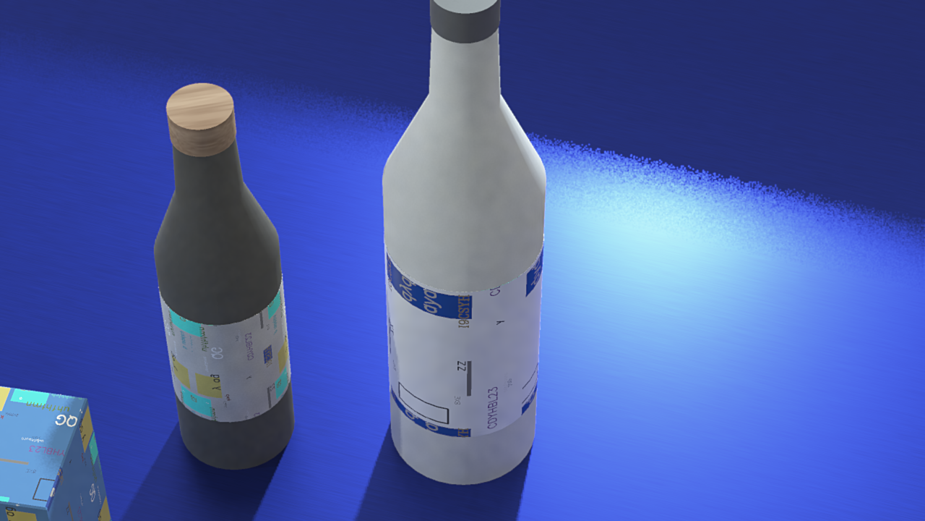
Given point (230,426) and point (619,131), the farther one from the lens is point (619,131).
Given point (20,8) and point (520,176), the farther one from the lens is point (20,8).
In this image, the depth of the bottle near (222,293) is roughly 103.9 centimetres.
